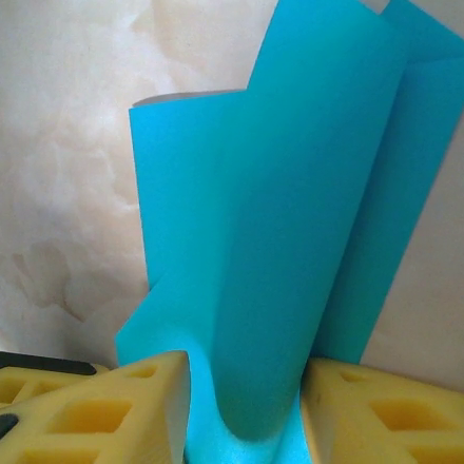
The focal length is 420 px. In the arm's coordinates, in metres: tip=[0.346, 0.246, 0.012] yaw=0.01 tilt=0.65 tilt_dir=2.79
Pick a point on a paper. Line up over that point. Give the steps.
Paper: pixel (253, 174)
Spot straight below the gripper: (260, 372)
Error right in the picture ≈ 0.001 m
Error up in the picture ≈ 0.045 m
Picture right, in the arm's axes = (cos(yaw), sin(yaw)) = (cos(0.01), sin(0.01)) = (1.000, 0.010)
Picture up, in the arm's axes = (-sin(yaw), cos(yaw)) = (-0.010, 1.000)
Move = error right × picture right + error up × picture up = 0.001 × (1.000, 0.010) + 0.045 × (-0.010, 1.000) = (0.001, 0.045) m
Target = tip + move = (0.346, 0.246) + (0.001, 0.045) = (0.347, 0.291) m
Distance to move = √(0.001² + 0.045²) = 0.045 m
Lined up before the move (within 0.02 m)? 0.045 ≥ 0.02, so no
